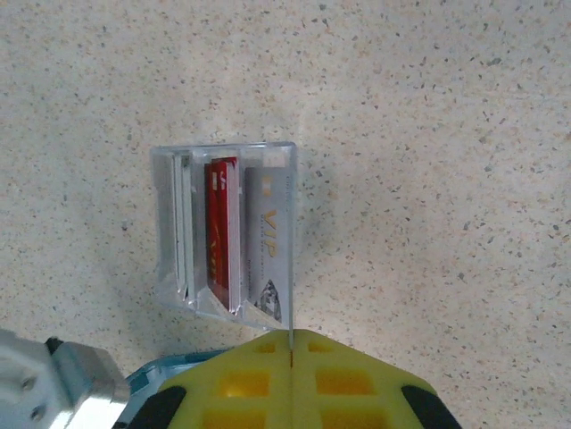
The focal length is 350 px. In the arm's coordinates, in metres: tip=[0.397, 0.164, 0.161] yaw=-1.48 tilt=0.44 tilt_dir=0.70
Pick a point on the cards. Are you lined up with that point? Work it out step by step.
Cards: at (268, 242)
Spot straight below the gripper: (348, 248)
Offset right in the picture ≈ -0.041 m
Offset up in the picture ≈ 0.010 m
Picture right, in the arm's axes = (cos(yaw), sin(yaw)) = (cos(-1.48), sin(-1.48)) = (0.091, -0.996)
Picture up, in the arm's axes = (-sin(yaw), cos(yaw)) = (0.996, 0.091)
Move = offset right × picture right + offset up × picture up = -0.041 × (0.091, -0.996) + 0.010 × (0.996, 0.091) = (0.006, 0.042) m
Goal = tip + move = (0.397, 0.164) + (0.006, 0.042) = (0.403, 0.206) m
Distance to move = √(0.006² + 0.042²) = 0.042 m
Lined up (within 0.02 m)? 0.042 ≥ 0.02, so no
